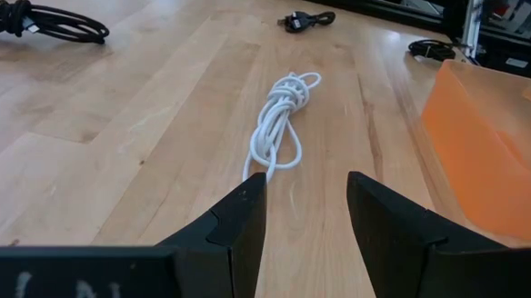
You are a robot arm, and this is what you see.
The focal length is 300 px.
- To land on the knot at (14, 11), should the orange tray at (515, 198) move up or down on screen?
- Up.
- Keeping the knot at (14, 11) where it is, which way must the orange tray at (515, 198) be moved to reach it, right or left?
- Left.
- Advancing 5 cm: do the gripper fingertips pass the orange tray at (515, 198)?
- No.
